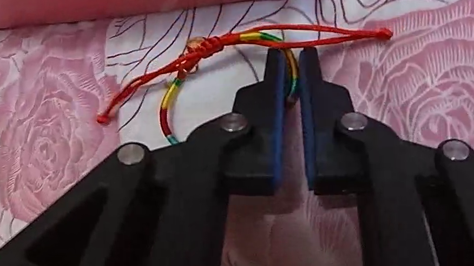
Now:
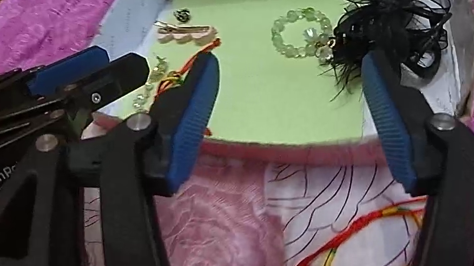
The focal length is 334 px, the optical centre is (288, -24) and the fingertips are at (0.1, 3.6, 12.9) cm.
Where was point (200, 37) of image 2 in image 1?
out of view
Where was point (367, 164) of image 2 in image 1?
[211, 2]
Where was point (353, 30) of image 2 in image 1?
out of view
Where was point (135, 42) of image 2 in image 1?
out of view
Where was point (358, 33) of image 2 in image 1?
out of view
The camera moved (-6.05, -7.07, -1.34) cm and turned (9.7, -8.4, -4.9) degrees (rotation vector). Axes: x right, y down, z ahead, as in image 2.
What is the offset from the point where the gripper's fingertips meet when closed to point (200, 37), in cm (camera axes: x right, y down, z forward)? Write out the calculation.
Match in image 1: out of view, so can't triangulate
Depth ≈ 27.0 cm
Right of the camera ≈ -7.4 cm
Down from the camera ≈ 5.1 cm
From the fingertips = (right, down, depth) − fingertips = (-7.4, 5.1, 27.0) − (0.1, 3.6, 12.9) = (-7.5, 1.5, 14.1) cm
Between the fingers? no
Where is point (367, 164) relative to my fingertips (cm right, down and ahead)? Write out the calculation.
Match in image 1: (211, 2)
Lens distortion: too large to triangulate
Depth ≈ 15.5 cm
Right of the camera ≈ 4.2 cm
Down from the camera ≈ 10.1 cm
From the fingertips = (right, down, depth) − fingertips = (4.2, 10.1, 15.5) − (0.1, 3.6, 12.9) = (4.1, 6.5, 2.6) cm
Between the fingers? no
